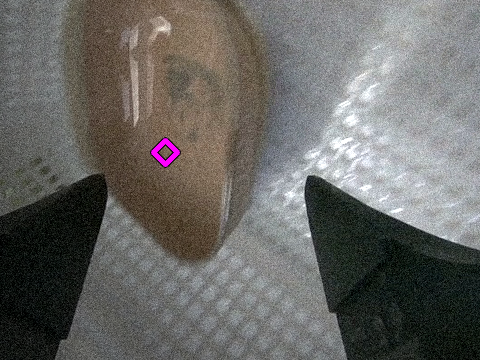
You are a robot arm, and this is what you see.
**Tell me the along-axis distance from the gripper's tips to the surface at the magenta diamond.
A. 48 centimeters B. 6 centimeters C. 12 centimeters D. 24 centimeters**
B

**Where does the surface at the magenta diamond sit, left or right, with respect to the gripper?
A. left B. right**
A

